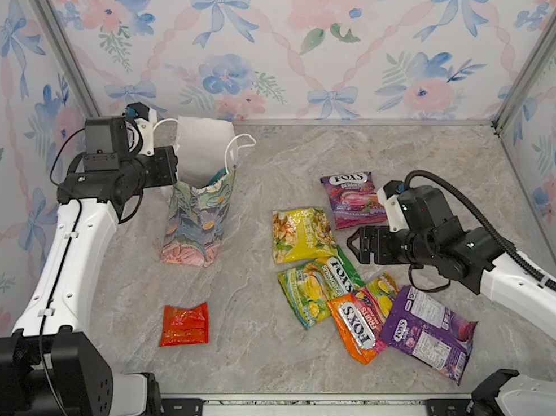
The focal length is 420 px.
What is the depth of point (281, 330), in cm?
86.0
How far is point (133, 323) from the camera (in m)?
0.869
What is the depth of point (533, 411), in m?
0.591
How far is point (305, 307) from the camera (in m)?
0.863
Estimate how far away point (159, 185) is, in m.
0.726
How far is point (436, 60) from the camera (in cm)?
111.7
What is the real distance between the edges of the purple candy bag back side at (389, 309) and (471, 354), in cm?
17.0
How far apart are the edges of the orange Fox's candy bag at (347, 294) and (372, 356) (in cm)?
12.5
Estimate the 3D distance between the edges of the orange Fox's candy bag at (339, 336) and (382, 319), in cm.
9.3
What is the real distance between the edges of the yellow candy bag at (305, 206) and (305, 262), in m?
0.126
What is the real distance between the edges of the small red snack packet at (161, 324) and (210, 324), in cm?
9.7
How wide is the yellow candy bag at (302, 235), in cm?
14.2
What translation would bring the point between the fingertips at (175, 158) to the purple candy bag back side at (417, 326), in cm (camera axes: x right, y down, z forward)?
47.3, 32.9, 0.5
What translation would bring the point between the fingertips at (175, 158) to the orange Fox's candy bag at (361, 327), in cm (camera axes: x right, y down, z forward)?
36.6, 33.6, 1.6
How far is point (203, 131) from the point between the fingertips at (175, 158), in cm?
10.2
